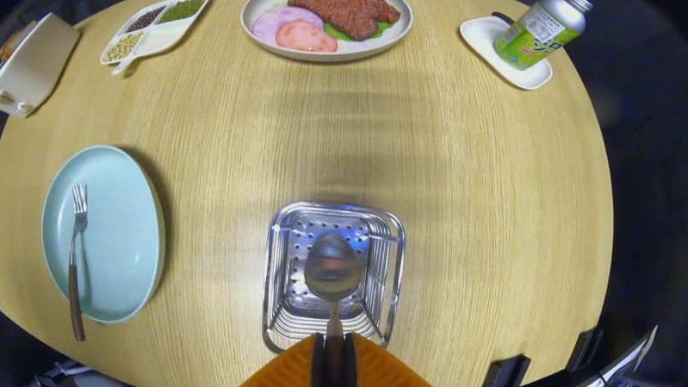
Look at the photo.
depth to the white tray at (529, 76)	11.5 inches
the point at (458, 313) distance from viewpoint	9.5 inches
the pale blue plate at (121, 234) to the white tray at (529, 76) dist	21.4 inches
